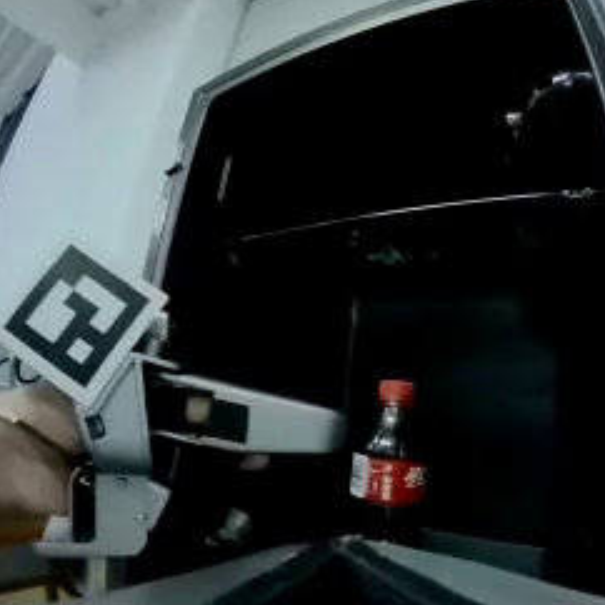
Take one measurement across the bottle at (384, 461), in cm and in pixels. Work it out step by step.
True size ≈ 4.8 cm
Opposite edges: (353, 461), (416, 461)
Size in pixels = 416 - 353 = 63 px
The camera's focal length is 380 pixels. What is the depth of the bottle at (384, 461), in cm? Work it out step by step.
Distance = focal length × true size / size in pixels = 380 × 4.8 / 63 = 29.0 cm
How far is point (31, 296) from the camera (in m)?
0.141
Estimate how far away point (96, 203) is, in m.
1.180
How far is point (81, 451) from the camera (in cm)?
16.1
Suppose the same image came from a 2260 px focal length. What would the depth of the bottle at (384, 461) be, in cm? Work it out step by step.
Distance = focal length × true size / size in pixels = 2260 × 4.8 / 63 = 172.2 cm
